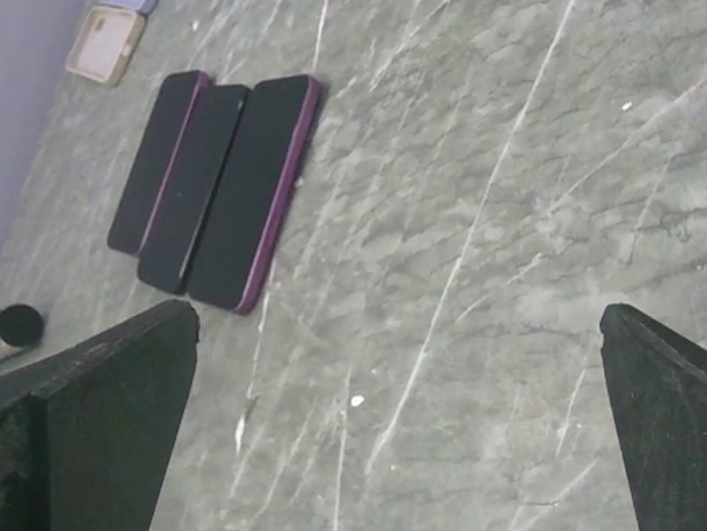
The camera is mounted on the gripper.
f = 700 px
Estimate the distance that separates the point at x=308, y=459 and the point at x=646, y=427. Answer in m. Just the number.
0.237
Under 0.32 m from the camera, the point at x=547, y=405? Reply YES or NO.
YES.
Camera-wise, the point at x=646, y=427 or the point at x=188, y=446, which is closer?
point at x=646, y=427
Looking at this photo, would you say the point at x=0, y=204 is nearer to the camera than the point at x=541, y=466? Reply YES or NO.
NO.
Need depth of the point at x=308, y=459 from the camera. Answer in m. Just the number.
0.333
